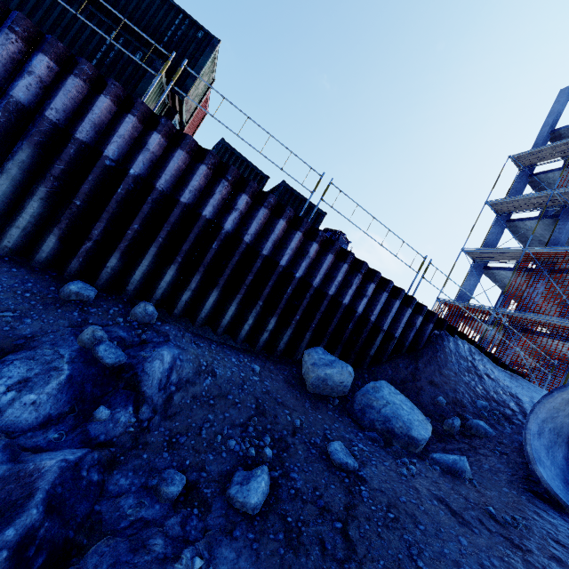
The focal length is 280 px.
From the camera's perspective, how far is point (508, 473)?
15.9ft

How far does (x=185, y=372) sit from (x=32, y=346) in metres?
1.99

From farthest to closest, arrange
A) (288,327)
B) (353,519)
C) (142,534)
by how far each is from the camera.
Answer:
(288,327) > (353,519) > (142,534)

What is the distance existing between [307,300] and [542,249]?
1649 centimetres

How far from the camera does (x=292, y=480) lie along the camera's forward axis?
3555mm

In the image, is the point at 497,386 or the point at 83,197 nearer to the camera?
the point at 83,197

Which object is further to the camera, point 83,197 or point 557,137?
point 557,137

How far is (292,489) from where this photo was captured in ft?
11.2

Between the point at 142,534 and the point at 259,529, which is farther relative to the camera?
the point at 259,529

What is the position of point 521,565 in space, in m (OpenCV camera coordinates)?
(2.45, 2.92, 2.95)

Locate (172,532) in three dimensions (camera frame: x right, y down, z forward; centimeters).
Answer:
(-105, 230, 264)

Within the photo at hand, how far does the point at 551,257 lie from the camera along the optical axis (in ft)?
52.7

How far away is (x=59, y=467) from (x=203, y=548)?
1.53 m

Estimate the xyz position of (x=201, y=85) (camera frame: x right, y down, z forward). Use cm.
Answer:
(-331, -791, 1132)

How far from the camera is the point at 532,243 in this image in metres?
21.6

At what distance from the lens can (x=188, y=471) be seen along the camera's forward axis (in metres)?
3.33

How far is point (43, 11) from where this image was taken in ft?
24.9

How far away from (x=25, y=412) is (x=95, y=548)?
5.46 feet

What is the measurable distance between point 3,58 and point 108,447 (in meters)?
6.32

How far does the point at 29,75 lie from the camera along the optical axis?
4777 millimetres

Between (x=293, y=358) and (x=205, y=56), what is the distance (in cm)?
1090

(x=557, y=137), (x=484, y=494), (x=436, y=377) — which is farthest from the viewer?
(x=557, y=137)

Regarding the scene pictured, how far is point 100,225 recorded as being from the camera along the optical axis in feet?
17.5
